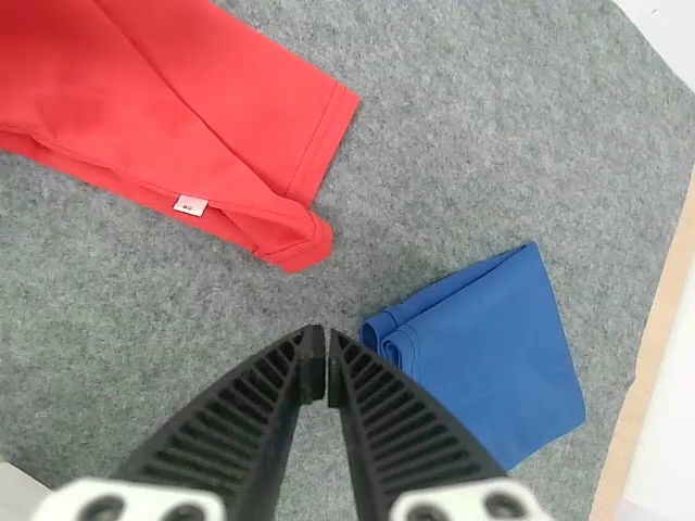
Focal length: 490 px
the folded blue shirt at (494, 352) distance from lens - 37.0 cm.
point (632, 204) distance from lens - 47.0 cm.
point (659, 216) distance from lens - 48.9 cm.
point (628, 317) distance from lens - 46.7 cm.
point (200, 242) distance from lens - 29.3 cm.
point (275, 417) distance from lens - 9.8 cm.
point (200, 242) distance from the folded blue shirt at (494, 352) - 22.7 cm.
